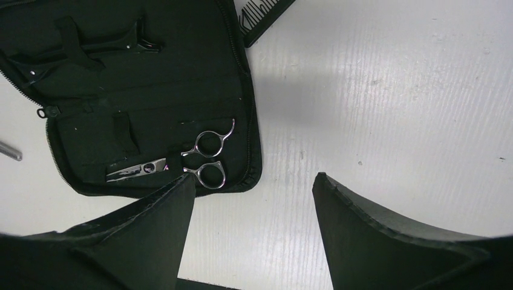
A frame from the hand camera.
Input: Quick one, camera's view: which side of the thin dark clip at 91,51 is closer to the gripper, left or right?
a) right
b) left
Output: a
Input: If the black comb at 266,13 is struck on the side facing toward the thin dark clip at 91,51, which way does it get knocked from the camera's view, right or left?
a) right
b) left
Output: a
